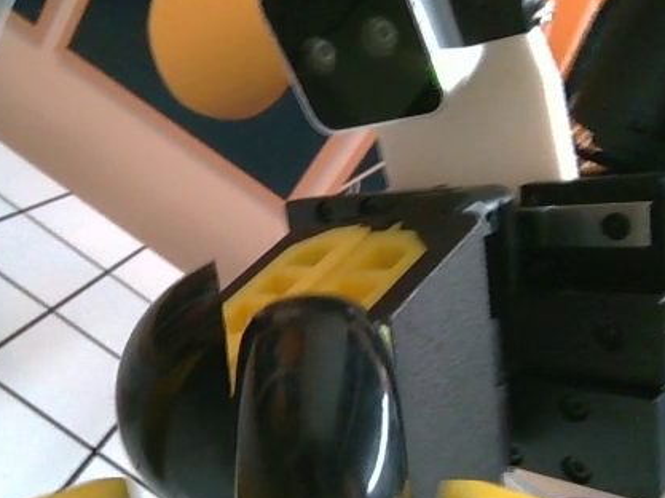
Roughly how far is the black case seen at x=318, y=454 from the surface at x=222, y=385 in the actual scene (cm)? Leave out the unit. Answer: 2.7
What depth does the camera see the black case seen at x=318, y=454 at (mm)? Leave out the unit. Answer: 63
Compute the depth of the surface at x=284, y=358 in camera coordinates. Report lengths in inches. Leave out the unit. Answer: 2.8
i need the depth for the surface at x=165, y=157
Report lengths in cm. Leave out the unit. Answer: 72.2
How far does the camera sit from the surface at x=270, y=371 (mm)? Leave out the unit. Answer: 71
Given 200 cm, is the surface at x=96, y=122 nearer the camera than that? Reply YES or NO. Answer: YES
